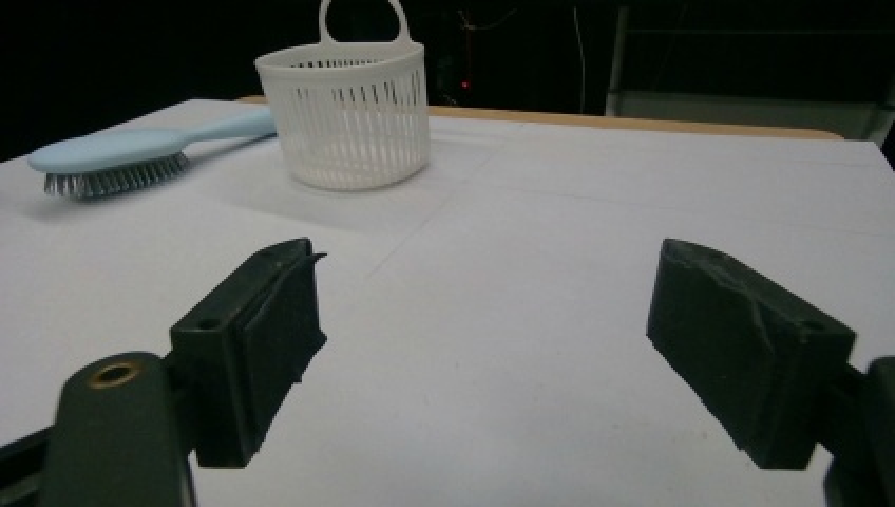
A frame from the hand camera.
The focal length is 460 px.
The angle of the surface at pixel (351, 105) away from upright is 1 deg.
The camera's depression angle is 33 deg.
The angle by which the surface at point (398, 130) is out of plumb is 5 deg.
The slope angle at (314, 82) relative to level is 88 deg.
